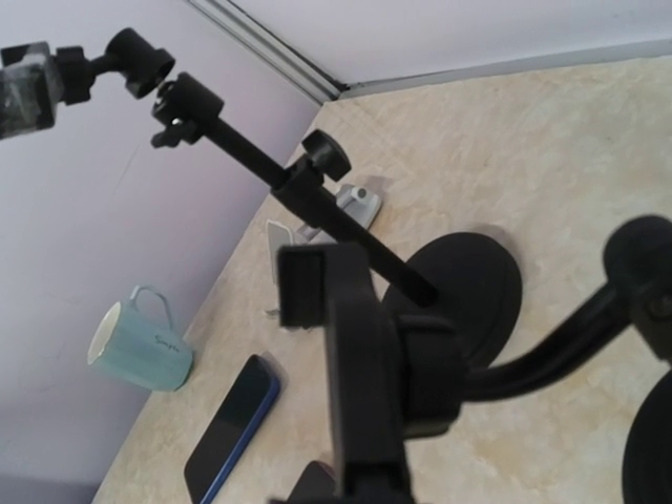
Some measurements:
How far is the blue-edged phone located at (231,431) from me, looking through this camera?
0.472 m
Length of the straight line joining the spot at pixel (124,349) and the spot at pixel (544,98)?
0.493 m
camera to the teal ceramic mug located at (142,347) distance pls
0.587 m
